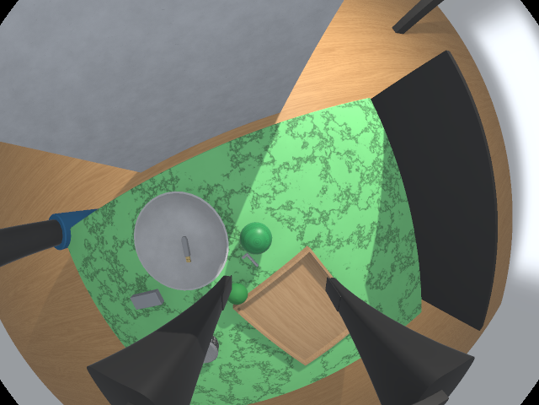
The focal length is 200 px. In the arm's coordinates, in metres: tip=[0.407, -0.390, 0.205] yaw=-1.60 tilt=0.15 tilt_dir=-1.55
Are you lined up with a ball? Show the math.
Ball: at (255, 238)
Going straight down, the gripper lands at: (259, 238)
Offset right in the picture ≈ -0.005 m
Offset up in the picture ≈ 0.001 m
Picture right, in the arm's axes = (cos(yaw), sin(yaw)) = (cos(-1.60), sin(-1.60)) = (-0.029, -1.000)
Picture up, in the arm's axes = (-sin(yaw), cos(yaw)) = (1.000, -0.029)
Move = offset right * picture right + offset up * picture up = -0.005 * (-0.029, -1.000) + 0.001 * (1.000, -0.029) = (0.001, 0.005) m
New position = tip + move = (0.407, -0.390) + (0.001, 0.005) = (0.408, -0.385) m
Length of the move = sqrt(0.001^2 + 0.005^2) = 0.005 m
Lined up (within 0.02 m)? 0.005 < 0.02, so yes
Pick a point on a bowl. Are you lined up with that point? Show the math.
Bowl: at (168, 234)
Going straight down, the gripper lands at: (259, 238)
Offset right in the picture ≈ -0.170 m
Offset up in the picture ≈ -0.011 m
Picture right, in the arm's axes = (cos(yaw), sin(yaw)) = (cos(-1.60), sin(-1.60)) = (-0.029, -1.000)
Picture up, in the arm's axes = (-sin(yaw), cos(yaw)) = (1.000, -0.029)
Move = offset right * picture right + offset up * picture up = -0.170 * (-0.029, -1.000) + (-0.011) * (1.000, -0.029) = (-0.006, 0.170) m
New position = tip + move = (0.407, -0.390) + (-0.006, 0.170) = (0.401, -0.220) m
Length of the move = sqrt((-0.006)^2 + 0.170^2) = 0.170 m
Lined up (within 0.02 m)? 0.170 >= 0.02, so no
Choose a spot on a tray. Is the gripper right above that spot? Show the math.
Tray: at (296, 309)
Going straight down, the gripper lands at: (259, 238)
Offset right in the picture ≈ 0.090 m
Offset up in the picture ≈ -0.170 m
Picture right, in the arm's axes = (cos(yaw), sin(yaw)) = (cos(-1.60), sin(-1.60)) = (-0.029, -1.000)
Picture up, in the arm's axes = (-sin(yaw), cos(yaw)) = (1.000, -0.029)
Move = offset right * picture right + offset up * picture up = 0.090 * (-0.029, -1.000) + (-0.170) * (1.000, -0.029) = (-0.173, -0.085) m
New position = tip + move = (0.407, -0.390) + (-0.173, -0.085) = (0.234, -0.475) m
Length of the move = sqrt((-0.173)^2 + (-0.085)^2) = 0.193 m
Lined up (within 0.02 m)? 0.193 >= 0.02, so no
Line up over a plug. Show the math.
Plug: at (186, 249)
Going straight down, the gripper lands at: (259, 238)
Offset right in the picture ≈ -0.128 m
Offset up in the picture ≈ -0.033 m
Picture right, in the arm's axes = (cos(yaw), sin(yaw)) = (cos(-1.60), sin(-1.60)) = (-0.029, -1.000)
Picture up, in the arm's axes = (-sin(yaw), cos(yaw)) = (1.000, -0.029)
Move = offset right * picture right + offset up * picture up = -0.128 * (-0.029, -1.000) + (-0.033) * (1.000, -0.029) = (-0.029, 0.129) m
New position = tip + move = (0.407, -0.390) + (-0.029, 0.129) = (0.378, -0.261) m
Length of the move = sqrt((-0.029)^2 + 0.129^2) = 0.132 m
Lined up before the move (within 0.02 m)? 0.132 >= 0.02, so no
